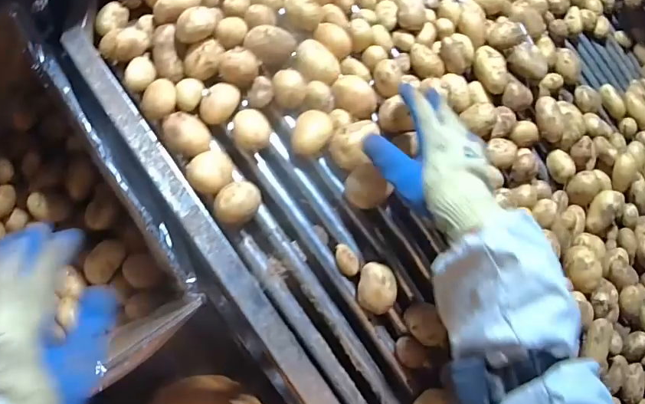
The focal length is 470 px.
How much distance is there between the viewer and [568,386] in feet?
1.008

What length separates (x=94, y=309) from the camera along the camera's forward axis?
12.60 inches

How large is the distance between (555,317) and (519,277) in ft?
0.155

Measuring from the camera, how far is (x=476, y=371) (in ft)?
1.185

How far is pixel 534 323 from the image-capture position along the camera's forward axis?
1.135 ft

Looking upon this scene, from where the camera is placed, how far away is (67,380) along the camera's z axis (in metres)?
0.276

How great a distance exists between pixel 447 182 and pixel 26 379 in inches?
14.87

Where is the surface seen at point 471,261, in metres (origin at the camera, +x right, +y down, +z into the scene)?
(0.125, 0.048, 0.374)

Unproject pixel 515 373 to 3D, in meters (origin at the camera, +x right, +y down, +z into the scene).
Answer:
(0.167, 0.137, 0.350)

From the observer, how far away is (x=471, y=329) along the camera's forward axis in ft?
1.226

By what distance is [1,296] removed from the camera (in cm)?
28.3

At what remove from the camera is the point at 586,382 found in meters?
0.310

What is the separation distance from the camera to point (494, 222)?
0.379 meters

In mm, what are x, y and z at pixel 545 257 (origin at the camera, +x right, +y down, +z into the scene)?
(195, 46, 370)
